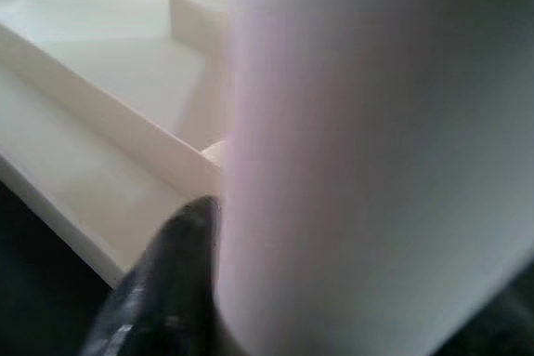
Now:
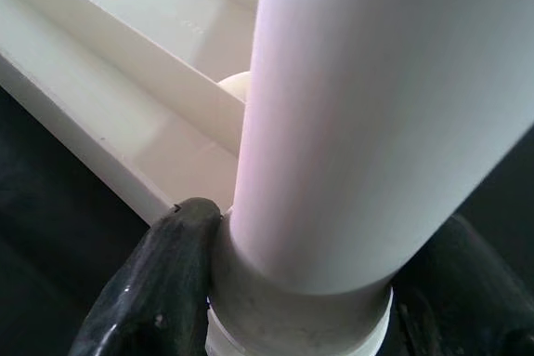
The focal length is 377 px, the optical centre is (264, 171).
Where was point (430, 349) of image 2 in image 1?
on the gripper
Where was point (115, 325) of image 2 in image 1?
on the gripper
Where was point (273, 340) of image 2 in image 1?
out of view
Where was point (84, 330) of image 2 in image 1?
on the gripper
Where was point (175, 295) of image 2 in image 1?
on the gripper
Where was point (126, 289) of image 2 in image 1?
on the gripper
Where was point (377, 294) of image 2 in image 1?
on the gripper
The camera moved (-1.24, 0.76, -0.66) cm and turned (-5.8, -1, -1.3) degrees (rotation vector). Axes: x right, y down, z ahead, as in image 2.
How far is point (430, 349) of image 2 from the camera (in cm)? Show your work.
Match in image 1: it moves with the camera, so can't triangulate
Depth ≈ 6.2 cm
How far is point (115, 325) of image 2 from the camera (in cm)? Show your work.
Match in image 1: it moves with the camera, so can't triangulate
Depth ≈ 5.7 cm
